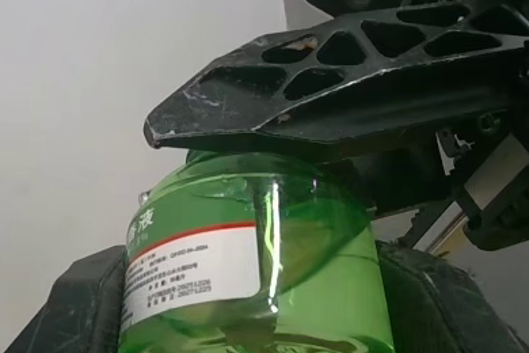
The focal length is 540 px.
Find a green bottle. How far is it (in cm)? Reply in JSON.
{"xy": [255, 307], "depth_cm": 6.9}
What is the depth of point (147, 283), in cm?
7.6
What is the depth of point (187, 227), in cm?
7.8
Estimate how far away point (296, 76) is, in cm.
8.5
